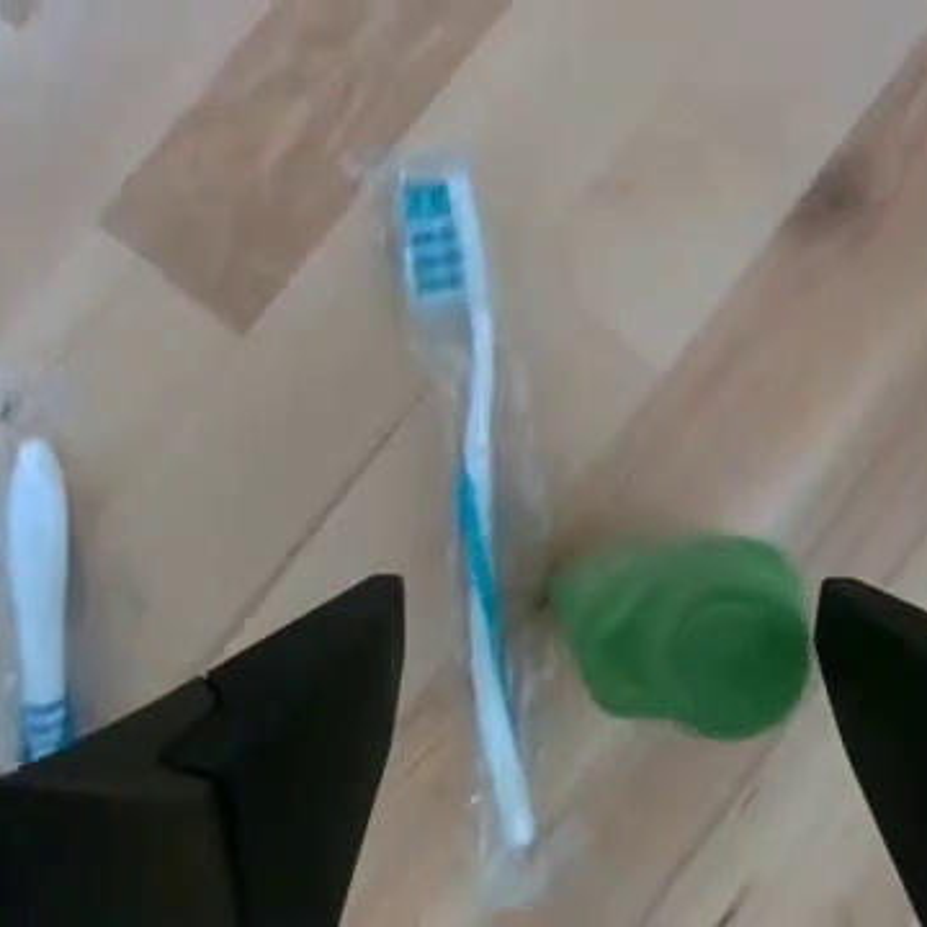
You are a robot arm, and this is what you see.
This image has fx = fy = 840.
If the small green bottle at pixel (x=683, y=634) were knocked directly away from the blue wrapped toothbrush at pixel (x=472, y=516), would it slide toward the left or right edge of the picture?
Right.

If the blue wrapped toothbrush at pixel (x=472, y=516) were put where the small green bottle at pixel (x=683, y=634) is and the small green bottle at pixel (x=683, y=634) where the blue wrapped toothbrush at pixel (x=472, y=516) is, would the small green bottle at pixel (x=683, y=634) be moving away from the camera?
Yes.

A box must be placed so both the small green bottle at pixel (x=683, y=634) and the blue wrapped toothbrush at pixel (x=472, y=516) are to its right in the image. Which one should it sit just beside, the small green bottle at pixel (x=683, y=634) or the blue wrapped toothbrush at pixel (x=472, y=516)?
The blue wrapped toothbrush.

